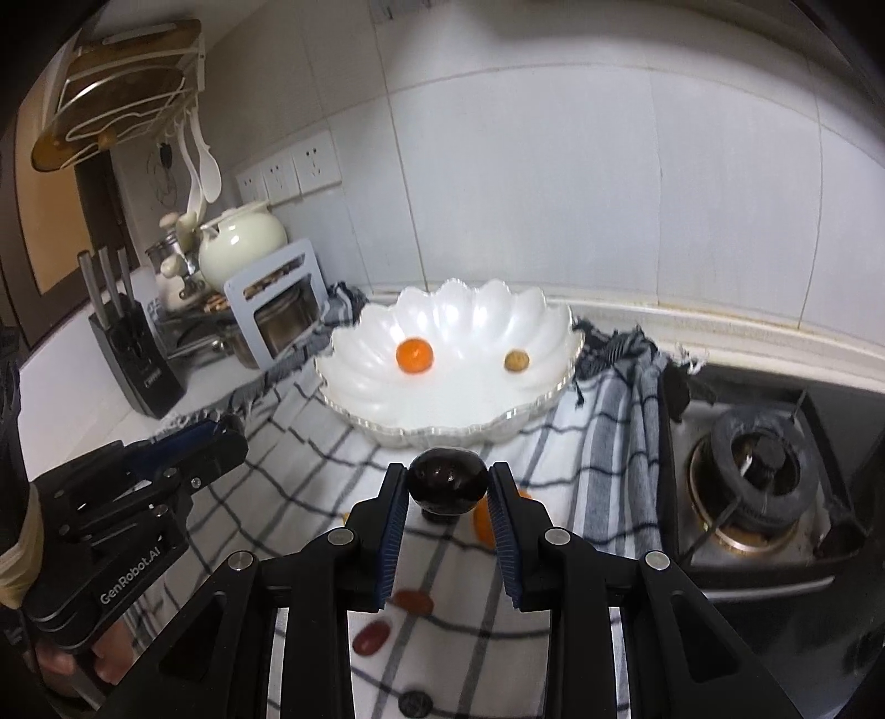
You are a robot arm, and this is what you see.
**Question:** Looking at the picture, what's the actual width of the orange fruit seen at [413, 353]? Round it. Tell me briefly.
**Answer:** Probably around 0.04 m.

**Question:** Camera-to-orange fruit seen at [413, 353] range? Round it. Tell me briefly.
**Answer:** I'd estimate 0.39 m.

